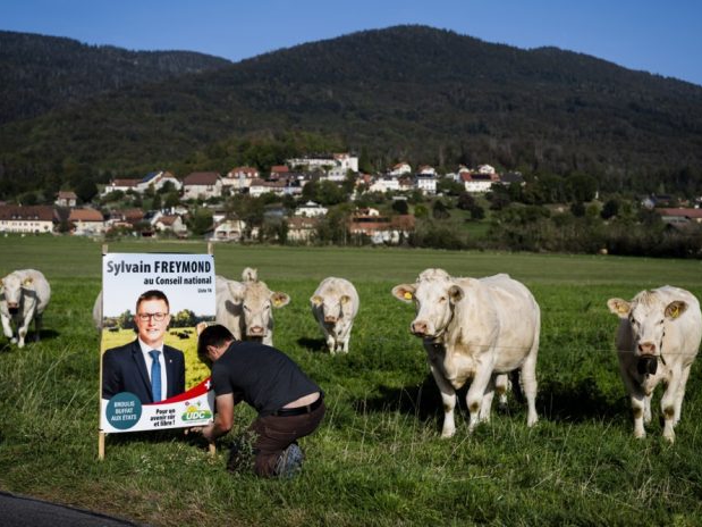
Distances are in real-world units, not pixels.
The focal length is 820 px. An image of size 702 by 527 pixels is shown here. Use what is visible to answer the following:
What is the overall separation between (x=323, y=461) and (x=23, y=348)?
1227 cm

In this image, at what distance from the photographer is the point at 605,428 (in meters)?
10.8

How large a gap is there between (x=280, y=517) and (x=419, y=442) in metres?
3.03

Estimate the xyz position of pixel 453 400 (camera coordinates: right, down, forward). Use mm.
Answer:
(1330, 1780, 10648)

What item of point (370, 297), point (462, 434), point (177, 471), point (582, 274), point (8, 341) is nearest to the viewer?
point (177, 471)

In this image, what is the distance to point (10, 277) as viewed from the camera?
2032 centimetres

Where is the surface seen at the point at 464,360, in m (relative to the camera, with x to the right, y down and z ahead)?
(1.49, 1.27, 10.73)

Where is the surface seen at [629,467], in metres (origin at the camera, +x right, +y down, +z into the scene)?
(2.91, 2.12, 8.51)

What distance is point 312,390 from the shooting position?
862 centimetres

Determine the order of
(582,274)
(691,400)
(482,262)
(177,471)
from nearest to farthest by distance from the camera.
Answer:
(177,471) → (691,400) → (582,274) → (482,262)

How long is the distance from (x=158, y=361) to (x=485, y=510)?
4.43 meters

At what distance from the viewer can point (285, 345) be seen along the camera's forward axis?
19.2 m

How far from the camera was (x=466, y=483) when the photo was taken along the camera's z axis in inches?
313

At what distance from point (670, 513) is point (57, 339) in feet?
52.7

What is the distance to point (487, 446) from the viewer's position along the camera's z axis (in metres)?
9.52

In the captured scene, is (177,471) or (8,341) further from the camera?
(8,341)

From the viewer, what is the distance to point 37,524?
7080 mm

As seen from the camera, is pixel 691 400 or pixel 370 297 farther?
pixel 370 297

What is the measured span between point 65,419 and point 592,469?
22.1 feet

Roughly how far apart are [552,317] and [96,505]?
2020 cm

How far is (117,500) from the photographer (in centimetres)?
777

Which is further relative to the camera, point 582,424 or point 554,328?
point 554,328

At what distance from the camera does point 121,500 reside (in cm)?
776
